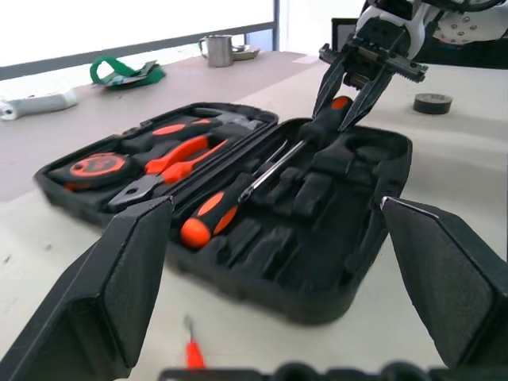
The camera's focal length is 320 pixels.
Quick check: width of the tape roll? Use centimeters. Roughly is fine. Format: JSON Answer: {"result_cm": 5}
